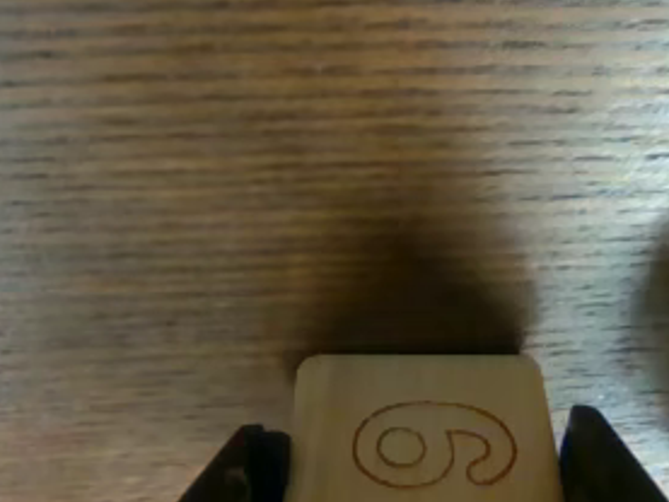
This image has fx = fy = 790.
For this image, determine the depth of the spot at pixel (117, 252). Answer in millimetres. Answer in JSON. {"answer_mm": 88}
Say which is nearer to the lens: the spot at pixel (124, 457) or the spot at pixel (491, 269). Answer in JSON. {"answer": "spot at pixel (491, 269)"}
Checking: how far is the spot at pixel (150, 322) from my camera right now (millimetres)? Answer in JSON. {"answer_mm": 95}
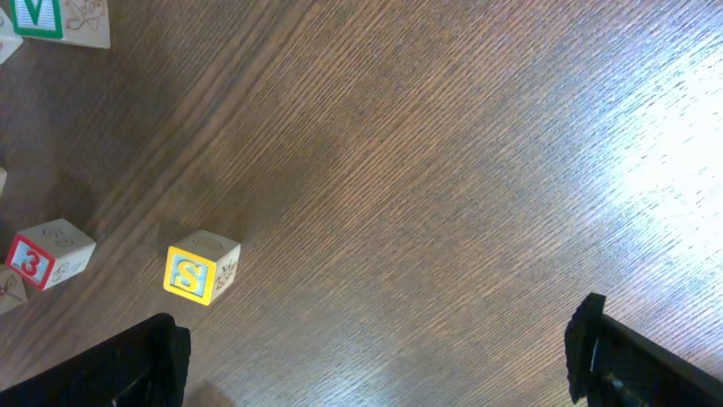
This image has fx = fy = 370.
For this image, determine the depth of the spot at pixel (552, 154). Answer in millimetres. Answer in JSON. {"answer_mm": 192}
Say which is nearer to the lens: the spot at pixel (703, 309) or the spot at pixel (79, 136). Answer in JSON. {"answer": "spot at pixel (703, 309)"}
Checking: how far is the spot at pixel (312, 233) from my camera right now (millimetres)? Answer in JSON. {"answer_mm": 226}
